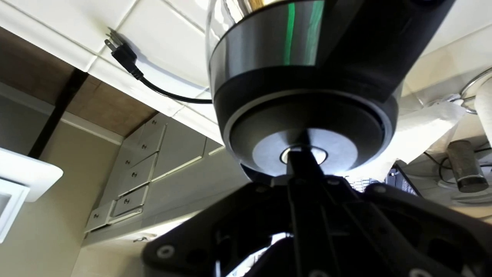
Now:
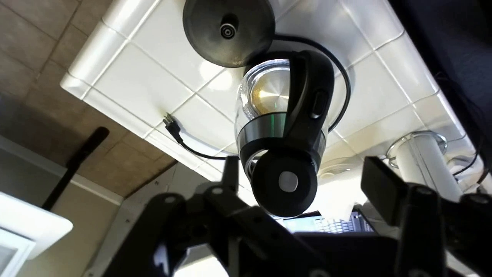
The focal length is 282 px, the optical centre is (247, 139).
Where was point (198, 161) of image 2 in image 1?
[175, 105]
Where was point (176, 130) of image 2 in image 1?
[129, 59]
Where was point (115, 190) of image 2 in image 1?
[113, 129]
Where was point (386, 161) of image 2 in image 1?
[458, 102]
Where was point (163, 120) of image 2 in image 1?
[105, 42]
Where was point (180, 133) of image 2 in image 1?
[138, 63]
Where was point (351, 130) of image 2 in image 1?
hidden
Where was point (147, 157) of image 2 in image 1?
hidden
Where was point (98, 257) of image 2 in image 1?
[102, 197]
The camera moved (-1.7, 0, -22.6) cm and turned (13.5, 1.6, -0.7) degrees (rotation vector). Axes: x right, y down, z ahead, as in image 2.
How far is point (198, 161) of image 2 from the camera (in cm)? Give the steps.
Match in image 1: (175, 105)
Lens distortion: small
Without the rotation = (175, 105) rotated by (-13.5, -1.6, 0.7) degrees = (167, 171)
Parallax in x = 167 - 198 = -31 px
Pixels from centre = 167 - 247 = -80 px
Depth = (focal length * move right - pixels from centre * move ahead) / parallax = (282 * (-1.7) - (-80) * (-22.6)) / (-31) = (-479.4 - 1808) / (-31) = -2287.4 / (-31) = 73.8 cm
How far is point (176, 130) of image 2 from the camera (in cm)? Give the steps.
Match in image 1: (129, 59)
Lens distortion: small
Without the rotation = (129, 59) rotated by (-13.5, -1.6, 0.7) degrees = (125, 126)
Parallax in x = 125 - 176 = -51 px
Pixels from centre = 125 - 247 = -122 px
Depth = (focal length * move right - pixels from centre * move ahead) / parallax = (282 * (-1.7) - (-122) * (-22.6)) / (-51) = (-479.4 - 2757.2) / (-51) = -3236.6 / (-51) = 63.5 cm
